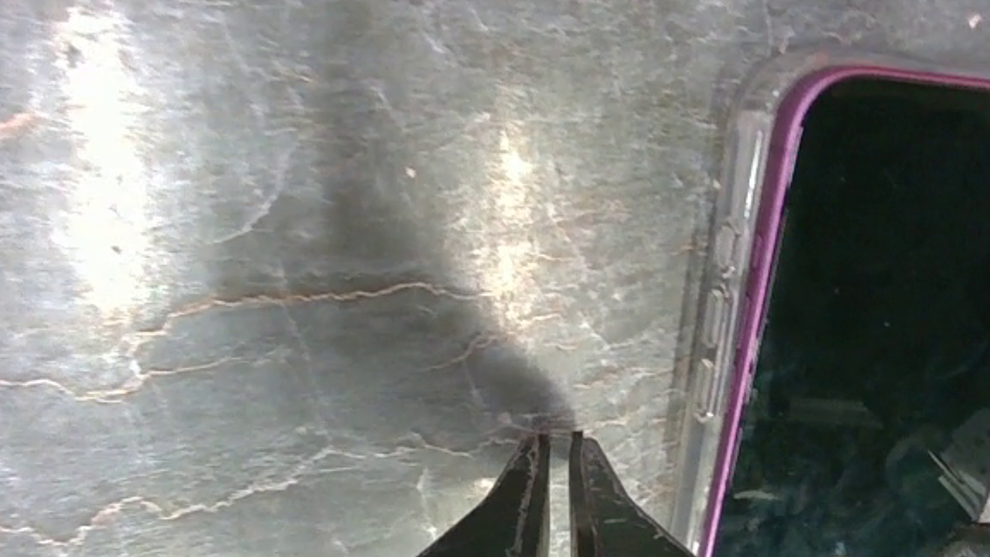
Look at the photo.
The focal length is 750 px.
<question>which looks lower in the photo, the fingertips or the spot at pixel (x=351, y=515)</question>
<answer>The spot at pixel (x=351, y=515).</answer>
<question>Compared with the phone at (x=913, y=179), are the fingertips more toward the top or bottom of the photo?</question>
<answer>Bottom.</answer>
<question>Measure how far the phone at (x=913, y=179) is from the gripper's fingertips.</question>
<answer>Roughly 0.085 meters.</answer>
